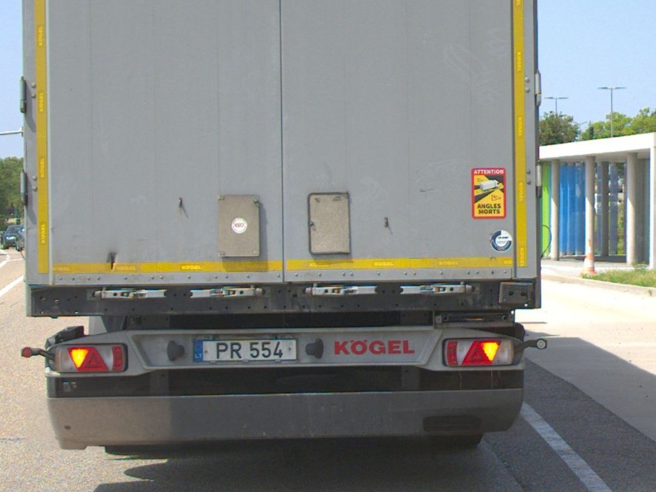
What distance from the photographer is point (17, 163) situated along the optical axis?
1044 cm

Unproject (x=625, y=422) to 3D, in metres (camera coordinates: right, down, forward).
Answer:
(2.08, 1.23, 15.23)

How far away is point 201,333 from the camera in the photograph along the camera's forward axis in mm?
12883

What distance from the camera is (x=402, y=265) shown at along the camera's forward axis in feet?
34.6

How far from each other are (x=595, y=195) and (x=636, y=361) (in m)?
47.7

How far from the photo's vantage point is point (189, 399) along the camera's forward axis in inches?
453

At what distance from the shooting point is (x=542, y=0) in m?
10.5

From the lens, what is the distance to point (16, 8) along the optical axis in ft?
34.3

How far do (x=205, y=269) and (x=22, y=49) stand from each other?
1.35 metres

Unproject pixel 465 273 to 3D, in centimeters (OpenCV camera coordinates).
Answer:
(66, 13, 1050)

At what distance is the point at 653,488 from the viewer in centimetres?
1171

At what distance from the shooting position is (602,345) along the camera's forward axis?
77.8 feet

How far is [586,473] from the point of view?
12.5 meters

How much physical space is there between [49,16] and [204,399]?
2266 millimetres

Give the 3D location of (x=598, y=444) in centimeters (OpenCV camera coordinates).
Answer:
(172, 125, 1386)

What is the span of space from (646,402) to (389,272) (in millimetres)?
6816
